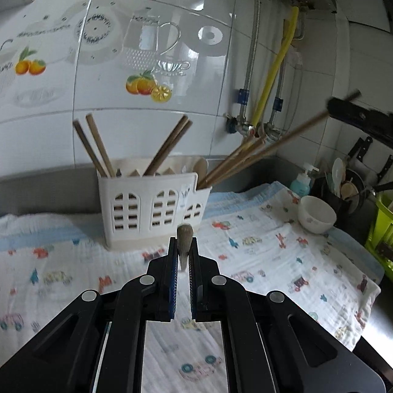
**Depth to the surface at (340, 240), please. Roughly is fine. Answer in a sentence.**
I'd say 16 inches.

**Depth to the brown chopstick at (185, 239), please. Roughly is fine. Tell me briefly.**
Approximately 5 inches.

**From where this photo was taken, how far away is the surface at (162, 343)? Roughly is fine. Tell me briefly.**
7 inches, roughly.

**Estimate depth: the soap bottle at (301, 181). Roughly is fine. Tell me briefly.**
Roughly 21 inches from the viewpoint.

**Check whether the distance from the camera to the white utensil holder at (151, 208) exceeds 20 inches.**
nope

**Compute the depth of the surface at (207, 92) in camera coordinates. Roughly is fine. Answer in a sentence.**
The depth is 16 inches.

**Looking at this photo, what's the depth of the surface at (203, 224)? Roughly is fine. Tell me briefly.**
Looks like 16 inches.

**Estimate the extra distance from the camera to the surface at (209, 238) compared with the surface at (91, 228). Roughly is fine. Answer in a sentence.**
The gap is 2 inches.

